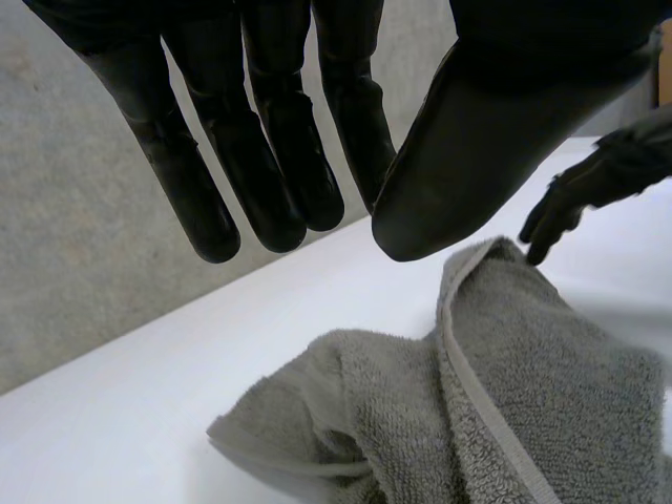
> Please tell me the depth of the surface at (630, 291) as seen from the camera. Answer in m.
About 0.379 metres.
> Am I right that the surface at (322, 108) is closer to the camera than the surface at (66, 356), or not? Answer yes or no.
No.
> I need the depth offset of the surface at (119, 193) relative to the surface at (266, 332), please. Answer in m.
Around 0.093 metres, I think.
